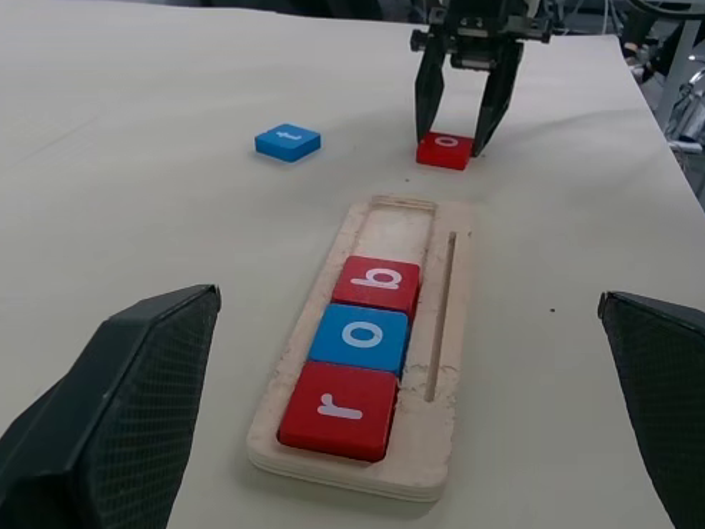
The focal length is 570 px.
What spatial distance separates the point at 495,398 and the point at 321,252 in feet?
0.385

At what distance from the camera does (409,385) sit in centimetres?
19.6

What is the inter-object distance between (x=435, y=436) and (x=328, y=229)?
15.0 cm

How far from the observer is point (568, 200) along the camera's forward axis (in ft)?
1.105

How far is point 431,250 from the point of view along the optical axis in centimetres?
27.4

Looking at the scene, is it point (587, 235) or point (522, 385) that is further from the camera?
point (587, 235)

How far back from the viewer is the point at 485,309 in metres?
0.248

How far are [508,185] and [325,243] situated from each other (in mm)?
134

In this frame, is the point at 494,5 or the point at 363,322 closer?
the point at 363,322

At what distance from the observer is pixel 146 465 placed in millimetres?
70

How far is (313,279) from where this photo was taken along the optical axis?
26.4 cm

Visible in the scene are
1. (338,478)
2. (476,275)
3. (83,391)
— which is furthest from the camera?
(476,275)

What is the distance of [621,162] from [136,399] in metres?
0.393

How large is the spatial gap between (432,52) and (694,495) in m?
0.324

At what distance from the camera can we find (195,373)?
90mm

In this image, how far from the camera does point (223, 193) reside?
0.336 metres

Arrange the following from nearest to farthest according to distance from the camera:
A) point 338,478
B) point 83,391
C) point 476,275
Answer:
point 83,391 < point 338,478 < point 476,275

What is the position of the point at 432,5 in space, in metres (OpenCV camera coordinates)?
(0.047, -0.152, 0.329)

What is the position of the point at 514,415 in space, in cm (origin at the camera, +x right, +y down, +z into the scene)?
(5.8, 5.4, 19.9)

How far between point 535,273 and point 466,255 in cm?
3.4

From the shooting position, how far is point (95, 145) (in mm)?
391

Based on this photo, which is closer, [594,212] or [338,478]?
[338,478]

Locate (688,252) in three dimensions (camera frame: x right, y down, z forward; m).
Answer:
(0.177, -0.006, 0.291)
